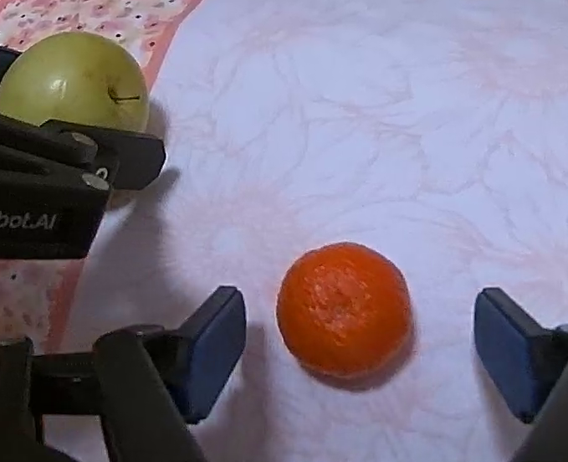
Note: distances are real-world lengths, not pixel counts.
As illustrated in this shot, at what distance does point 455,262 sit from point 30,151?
0.414ft

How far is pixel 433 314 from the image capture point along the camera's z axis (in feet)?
0.597

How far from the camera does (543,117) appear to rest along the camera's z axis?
20.7cm

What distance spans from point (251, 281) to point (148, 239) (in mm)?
40

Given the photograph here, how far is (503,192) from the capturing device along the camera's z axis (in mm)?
196

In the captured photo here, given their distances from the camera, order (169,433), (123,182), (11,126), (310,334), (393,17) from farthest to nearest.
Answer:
(393,17)
(123,182)
(310,334)
(11,126)
(169,433)

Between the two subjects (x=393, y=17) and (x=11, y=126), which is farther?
(x=393, y=17)

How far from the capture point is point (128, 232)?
21.1cm

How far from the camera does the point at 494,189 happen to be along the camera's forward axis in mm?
197

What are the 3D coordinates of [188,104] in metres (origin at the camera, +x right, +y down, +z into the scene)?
(-0.037, -0.048, 0.235)

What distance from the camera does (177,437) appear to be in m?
0.072

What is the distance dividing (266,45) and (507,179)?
10.9cm

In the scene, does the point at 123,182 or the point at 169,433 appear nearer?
the point at 169,433

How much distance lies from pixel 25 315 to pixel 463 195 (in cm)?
15.3

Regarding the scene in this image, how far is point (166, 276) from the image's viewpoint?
0.202 metres

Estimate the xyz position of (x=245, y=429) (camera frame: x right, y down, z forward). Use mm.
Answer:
(-12, 57, 174)

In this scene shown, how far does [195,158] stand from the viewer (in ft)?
0.727

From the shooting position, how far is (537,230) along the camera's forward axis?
7.40 inches

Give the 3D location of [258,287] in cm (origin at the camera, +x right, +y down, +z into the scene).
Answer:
(-0.8, 1.8, 19.5)

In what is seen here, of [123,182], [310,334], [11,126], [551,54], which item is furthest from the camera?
[551,54]

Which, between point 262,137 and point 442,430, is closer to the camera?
point 442,430

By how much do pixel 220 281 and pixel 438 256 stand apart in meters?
0.069

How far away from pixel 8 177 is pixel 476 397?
134mm
